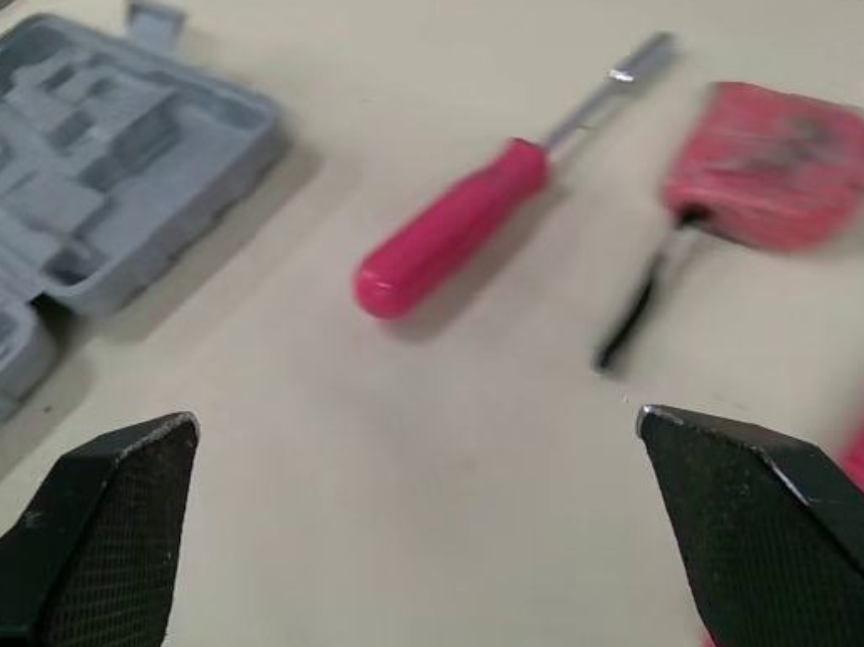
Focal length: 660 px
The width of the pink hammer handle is 0.02 m.
